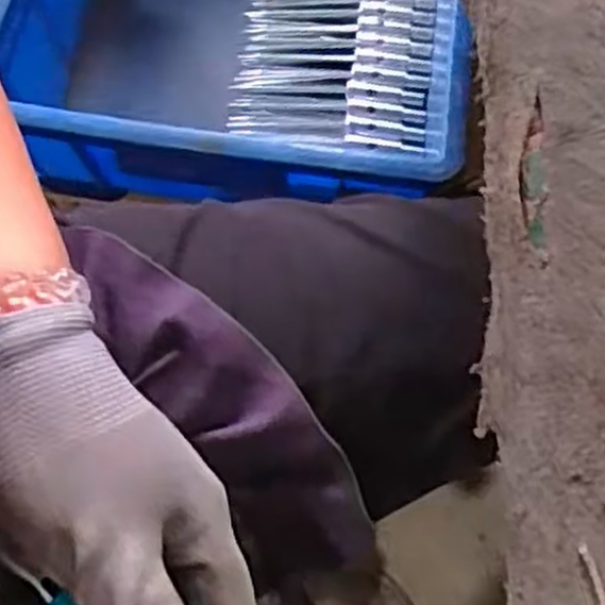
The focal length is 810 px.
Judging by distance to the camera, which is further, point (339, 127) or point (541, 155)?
point (339, 127)

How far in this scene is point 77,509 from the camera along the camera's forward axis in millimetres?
261

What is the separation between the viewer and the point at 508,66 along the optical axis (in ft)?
0.919

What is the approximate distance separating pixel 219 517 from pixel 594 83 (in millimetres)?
197

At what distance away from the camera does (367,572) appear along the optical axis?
766 millimetres

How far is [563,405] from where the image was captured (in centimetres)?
24.7

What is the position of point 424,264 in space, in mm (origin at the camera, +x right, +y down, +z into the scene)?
(54, -18, 362)

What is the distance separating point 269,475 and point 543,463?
0.160 meters

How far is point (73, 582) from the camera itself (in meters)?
0.266

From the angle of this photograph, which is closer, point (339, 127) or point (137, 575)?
point (137, 575)

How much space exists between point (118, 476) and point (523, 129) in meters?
0.175

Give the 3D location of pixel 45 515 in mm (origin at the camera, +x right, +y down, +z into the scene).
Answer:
(-79, 63, 260)

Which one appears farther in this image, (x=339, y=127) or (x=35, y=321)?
(x=339, y=127)

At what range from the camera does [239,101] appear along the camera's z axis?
0.552m

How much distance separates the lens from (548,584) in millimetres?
236

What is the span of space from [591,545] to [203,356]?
0.180m

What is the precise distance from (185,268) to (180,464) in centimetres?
12.6

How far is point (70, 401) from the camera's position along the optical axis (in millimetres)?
269

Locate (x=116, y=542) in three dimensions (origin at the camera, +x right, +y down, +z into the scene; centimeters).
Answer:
(-5.7, 7.1, 26.2)

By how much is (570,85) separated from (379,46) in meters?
0.278

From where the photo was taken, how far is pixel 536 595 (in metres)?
0.236
